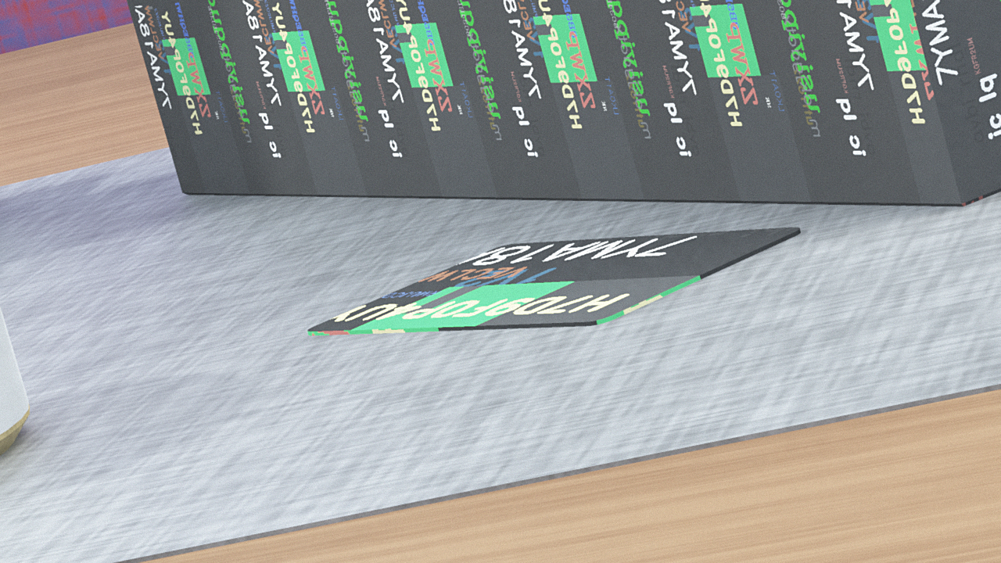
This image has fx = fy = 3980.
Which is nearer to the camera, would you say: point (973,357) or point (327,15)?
point (973,357)
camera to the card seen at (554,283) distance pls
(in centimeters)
roughly 73.9 centimetres
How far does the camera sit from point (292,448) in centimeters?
roughly 66.4 centimetres
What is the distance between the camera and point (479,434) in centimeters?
roughly 63.7 centimetres
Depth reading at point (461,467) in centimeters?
roughly 61.8 centimetres
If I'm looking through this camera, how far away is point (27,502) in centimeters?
roughly 67.9 centimetres
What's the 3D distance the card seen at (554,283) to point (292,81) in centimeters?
roughly 19.0 centimetres
